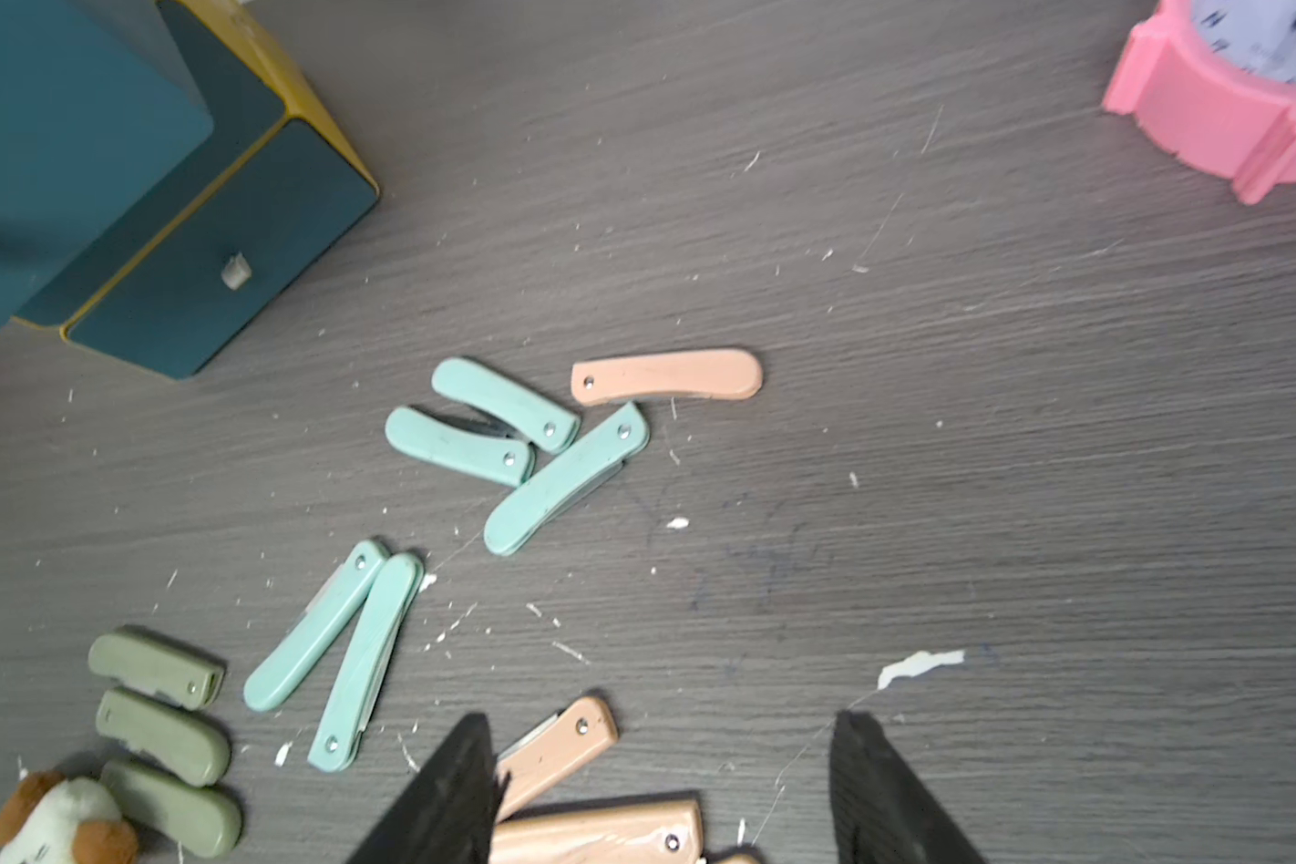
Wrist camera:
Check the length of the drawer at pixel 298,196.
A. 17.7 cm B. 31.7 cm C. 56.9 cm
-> A
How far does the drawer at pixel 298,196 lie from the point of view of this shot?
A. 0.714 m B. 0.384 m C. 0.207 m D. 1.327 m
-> B
